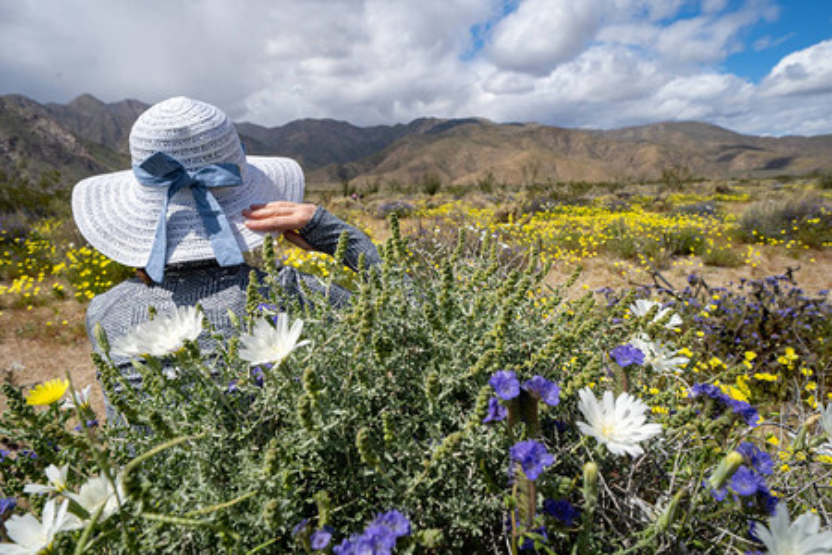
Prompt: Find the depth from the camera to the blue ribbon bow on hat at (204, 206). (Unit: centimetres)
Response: 87.9 centimeters

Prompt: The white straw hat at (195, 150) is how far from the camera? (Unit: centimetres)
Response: 88.4 centimeters

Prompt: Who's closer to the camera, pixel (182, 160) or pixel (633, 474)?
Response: pixel (633, 474)

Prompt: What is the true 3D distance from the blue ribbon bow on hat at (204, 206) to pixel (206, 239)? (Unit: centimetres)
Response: 6.0 centimeters

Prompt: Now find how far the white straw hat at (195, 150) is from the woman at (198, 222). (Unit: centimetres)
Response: 12.9 centimeters

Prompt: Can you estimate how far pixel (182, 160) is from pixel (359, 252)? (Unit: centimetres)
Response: 35.8 centimeters

